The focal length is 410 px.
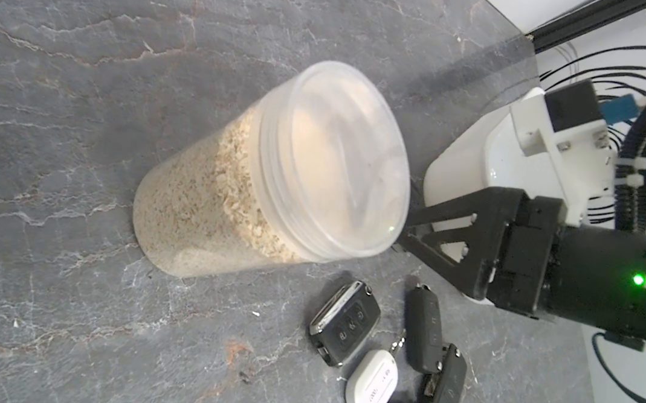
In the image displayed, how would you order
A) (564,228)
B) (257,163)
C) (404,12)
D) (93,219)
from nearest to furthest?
(257,163), (93,219), (564,228), (404,12)

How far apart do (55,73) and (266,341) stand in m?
0.19

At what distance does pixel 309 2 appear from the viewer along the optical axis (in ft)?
1.16

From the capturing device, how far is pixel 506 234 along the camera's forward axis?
284mm

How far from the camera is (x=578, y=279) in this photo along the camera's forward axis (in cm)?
28.1

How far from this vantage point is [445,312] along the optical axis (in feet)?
1.39

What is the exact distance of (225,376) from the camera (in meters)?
0.23

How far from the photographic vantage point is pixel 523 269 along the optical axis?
275 mm

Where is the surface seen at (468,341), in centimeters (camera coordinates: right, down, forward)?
(13.6, 13.1, 44.6)

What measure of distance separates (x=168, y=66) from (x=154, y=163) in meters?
0.06

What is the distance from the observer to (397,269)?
0.38 meters

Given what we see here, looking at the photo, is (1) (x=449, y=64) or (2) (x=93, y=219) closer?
(2) (x=93, y=219)

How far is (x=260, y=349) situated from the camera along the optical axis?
0.820 feet

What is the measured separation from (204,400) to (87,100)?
16.6 centimetres

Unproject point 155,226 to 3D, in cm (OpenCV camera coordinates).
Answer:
(-8.1, 1.1, 18.2)

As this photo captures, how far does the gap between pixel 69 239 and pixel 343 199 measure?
13.3 centimetres

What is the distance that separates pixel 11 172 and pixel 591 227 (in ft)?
1.08

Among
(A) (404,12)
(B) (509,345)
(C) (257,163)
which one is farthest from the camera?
(B) (509,345)

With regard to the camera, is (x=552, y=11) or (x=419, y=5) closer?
(x=419, y=5)

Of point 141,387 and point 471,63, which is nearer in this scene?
point 141,387

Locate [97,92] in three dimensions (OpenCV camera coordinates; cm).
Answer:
(-12.0, -5.6, 19.7)

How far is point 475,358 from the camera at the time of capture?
45.1 centimetres

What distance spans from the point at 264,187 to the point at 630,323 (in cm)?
24.0
